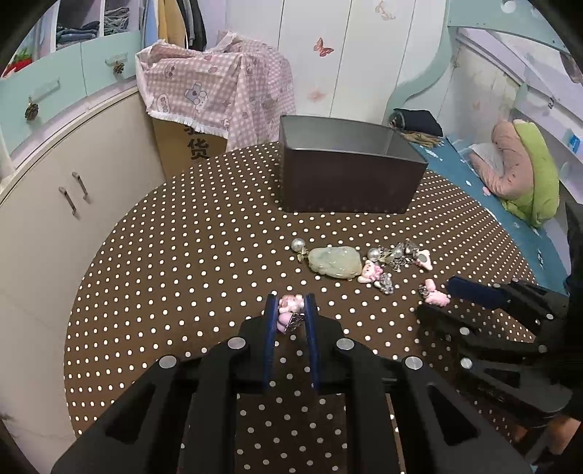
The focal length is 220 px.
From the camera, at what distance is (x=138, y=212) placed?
0.673ft

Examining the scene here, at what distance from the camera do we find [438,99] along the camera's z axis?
3.637 feet

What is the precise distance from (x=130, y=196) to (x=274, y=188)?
826 millimetres

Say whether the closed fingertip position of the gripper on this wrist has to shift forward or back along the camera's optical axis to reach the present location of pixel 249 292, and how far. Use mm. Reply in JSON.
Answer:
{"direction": "forward", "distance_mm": 31}

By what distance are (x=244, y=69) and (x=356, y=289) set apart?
2.572 feet

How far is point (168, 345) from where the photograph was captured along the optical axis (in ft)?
0.415

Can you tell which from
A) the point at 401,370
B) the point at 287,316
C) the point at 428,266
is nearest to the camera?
the point at 401,370

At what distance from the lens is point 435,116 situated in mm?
1214

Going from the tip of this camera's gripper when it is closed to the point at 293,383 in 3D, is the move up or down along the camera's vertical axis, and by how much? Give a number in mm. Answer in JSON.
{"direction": "down", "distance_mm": 51}

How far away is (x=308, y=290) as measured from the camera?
0.166 m

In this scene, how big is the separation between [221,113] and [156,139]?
40.1 cm

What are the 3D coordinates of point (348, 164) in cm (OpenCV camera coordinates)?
(4.8, -6.9, 18.1)

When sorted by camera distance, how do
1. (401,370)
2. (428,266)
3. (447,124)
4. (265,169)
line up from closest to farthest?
(401,370)
(428,266)
(265,169)
(447,124)

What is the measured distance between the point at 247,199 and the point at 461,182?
1215mm

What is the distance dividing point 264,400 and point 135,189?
97.3cm

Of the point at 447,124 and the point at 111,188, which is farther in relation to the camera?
the point at 447,124

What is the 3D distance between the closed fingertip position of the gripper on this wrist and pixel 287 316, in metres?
0.009

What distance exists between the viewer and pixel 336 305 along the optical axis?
0.159m

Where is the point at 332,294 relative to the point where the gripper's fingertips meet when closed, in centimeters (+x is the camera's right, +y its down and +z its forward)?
(3.1, 0.3, 3.4)

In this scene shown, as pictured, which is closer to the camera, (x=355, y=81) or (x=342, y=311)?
(x=342, y=311)

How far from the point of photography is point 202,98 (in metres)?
0.639

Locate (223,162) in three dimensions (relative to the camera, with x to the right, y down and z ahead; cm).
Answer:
(-9.2, -11.0, 27.7)

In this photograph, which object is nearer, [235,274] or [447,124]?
[235,274]

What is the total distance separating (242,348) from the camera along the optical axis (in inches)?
2.96

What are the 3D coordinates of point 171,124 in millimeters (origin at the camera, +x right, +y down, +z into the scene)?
(-508, -503, 754)

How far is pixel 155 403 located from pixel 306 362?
10.4 cm

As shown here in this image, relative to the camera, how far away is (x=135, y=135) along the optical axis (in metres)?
0.667
